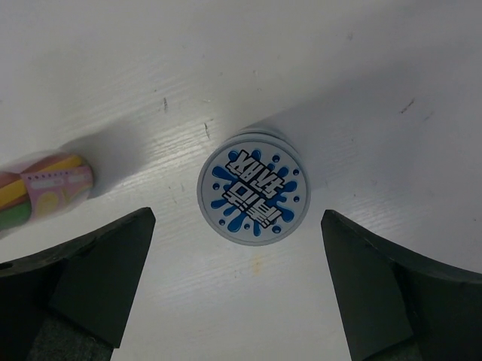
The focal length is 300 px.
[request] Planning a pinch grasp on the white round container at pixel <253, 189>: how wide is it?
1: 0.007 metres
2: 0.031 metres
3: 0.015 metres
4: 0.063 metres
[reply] 4
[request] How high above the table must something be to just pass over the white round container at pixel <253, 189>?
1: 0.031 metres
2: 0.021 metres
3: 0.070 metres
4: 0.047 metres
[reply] 3
